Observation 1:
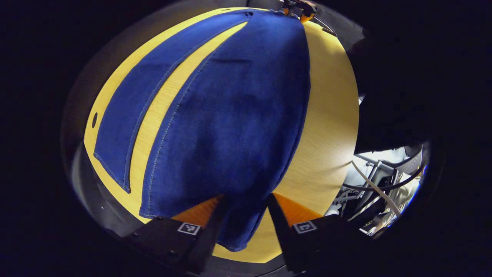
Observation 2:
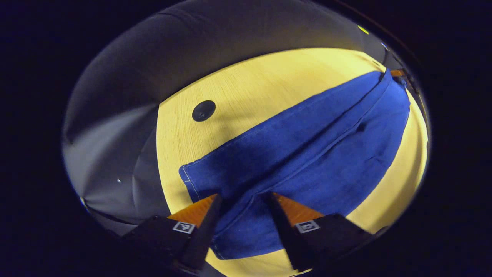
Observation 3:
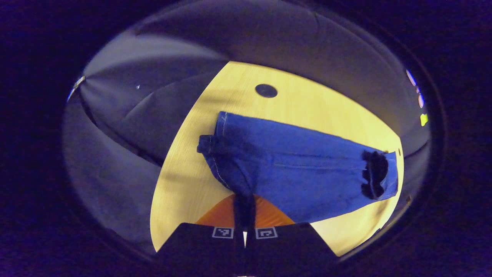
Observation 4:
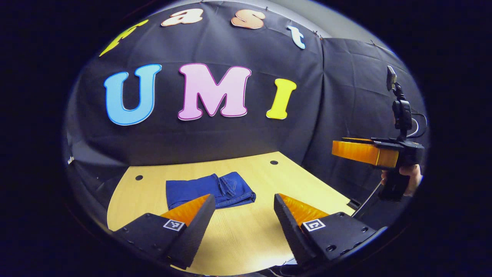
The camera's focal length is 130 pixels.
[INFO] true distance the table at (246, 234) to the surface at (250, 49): 0.879 metres.
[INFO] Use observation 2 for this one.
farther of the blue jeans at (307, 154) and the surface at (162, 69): The surface at (162, 69).
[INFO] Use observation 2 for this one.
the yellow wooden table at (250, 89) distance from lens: 0.193 metres.
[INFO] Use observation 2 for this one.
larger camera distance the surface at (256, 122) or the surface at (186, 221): The surface at (256, 122).
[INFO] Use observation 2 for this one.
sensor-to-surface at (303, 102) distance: 0.162 metres.
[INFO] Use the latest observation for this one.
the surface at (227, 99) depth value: 0.511 metres.
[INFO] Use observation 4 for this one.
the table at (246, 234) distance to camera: 0.321 metres.
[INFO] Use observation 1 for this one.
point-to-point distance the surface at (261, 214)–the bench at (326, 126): 0.163 metres.
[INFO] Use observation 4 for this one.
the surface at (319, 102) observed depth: 0.711 metres.
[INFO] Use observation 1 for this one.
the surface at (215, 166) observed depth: 0.133 metres.
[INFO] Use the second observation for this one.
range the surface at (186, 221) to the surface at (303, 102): 0.216 metres.
